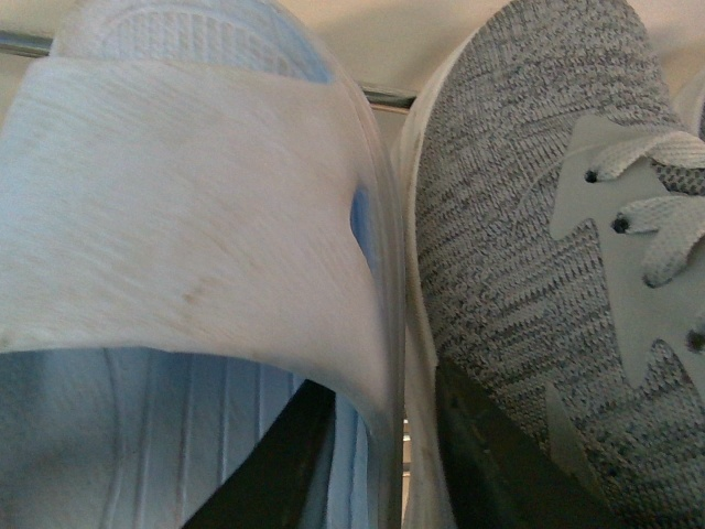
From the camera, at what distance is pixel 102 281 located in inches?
2.48

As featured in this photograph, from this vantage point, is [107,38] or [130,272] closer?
[130,272]

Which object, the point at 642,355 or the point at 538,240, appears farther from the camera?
the point at 538,240

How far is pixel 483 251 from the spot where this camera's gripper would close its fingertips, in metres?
0.036

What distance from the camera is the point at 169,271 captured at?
2.55 inches

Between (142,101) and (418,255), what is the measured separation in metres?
0.075

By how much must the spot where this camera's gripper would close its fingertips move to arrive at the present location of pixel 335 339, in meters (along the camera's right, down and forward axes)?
(-0.011, -0.011, -0.026)

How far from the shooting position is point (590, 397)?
0.264ft

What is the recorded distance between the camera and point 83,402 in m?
0.104

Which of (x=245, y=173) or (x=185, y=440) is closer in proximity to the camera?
(x=245, y=173)

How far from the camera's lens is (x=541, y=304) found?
0.303 feet

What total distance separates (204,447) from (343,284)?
6.5 centimetres

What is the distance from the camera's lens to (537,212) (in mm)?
100

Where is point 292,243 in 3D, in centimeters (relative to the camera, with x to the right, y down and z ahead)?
(-1.0, -0.4, 7.3)

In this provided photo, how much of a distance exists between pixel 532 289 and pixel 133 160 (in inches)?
3.20

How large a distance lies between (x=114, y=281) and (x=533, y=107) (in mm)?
105

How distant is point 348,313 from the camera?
7.8cm

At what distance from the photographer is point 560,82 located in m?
0.113

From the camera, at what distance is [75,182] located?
0.226 ft

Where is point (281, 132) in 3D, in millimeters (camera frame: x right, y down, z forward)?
(-13, -25, 81)

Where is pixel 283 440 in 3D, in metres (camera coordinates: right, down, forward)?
(-0.011, 0.026, 0.068)

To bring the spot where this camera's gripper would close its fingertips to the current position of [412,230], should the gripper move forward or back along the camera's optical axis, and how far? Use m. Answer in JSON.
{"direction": "forward", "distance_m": 0.024}

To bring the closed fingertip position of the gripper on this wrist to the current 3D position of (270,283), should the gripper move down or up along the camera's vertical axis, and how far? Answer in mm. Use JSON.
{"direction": "up", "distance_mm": 20}

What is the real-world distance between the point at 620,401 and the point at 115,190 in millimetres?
93

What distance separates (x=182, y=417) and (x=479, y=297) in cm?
8.1
